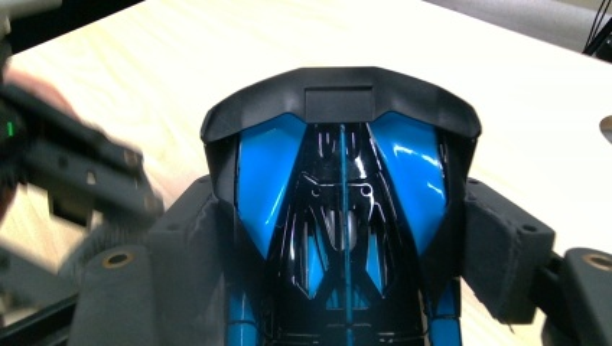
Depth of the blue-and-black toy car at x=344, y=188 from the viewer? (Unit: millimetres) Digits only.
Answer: 77
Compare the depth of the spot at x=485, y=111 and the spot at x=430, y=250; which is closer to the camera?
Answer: spot at x=430, y=250
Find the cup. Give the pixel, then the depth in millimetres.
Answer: no cup in view
